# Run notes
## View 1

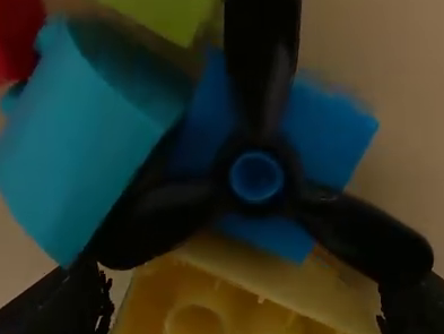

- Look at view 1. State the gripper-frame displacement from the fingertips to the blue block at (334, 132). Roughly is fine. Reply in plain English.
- About 16 millimeters right, 37 millimeters up and 4 millimeters back.
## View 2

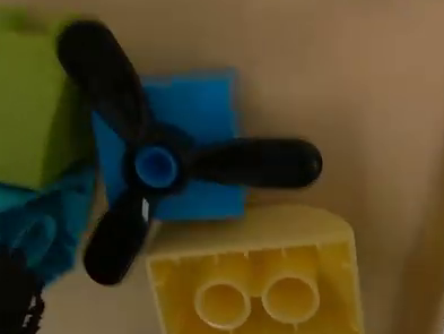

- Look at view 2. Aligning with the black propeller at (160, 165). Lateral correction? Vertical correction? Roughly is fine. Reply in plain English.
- That's 16 millimeters left and 22 millimeters up.
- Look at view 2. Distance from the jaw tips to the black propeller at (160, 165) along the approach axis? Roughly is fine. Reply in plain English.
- 10 millimeters ahead.
